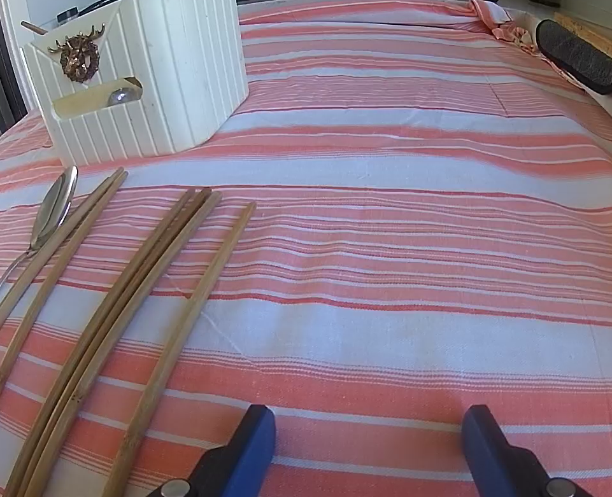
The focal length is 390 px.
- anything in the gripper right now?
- No, it's empty.
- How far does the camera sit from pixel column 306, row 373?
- In camera coordinates, pixel column 306, row 373 has a depth of 13.0 cm.
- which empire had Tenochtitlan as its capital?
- The Aztec Empire.
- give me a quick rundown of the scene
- A table covered with a striped cloth has several thin wooden sticks and a metal spoon lying on the left. Behind them is a ribbed white container with a small animal-head ornament on its front. A dark object sits at the far upper right, and two gripper fingers show at the bottom edge.
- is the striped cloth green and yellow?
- No, it's red/pink and white.
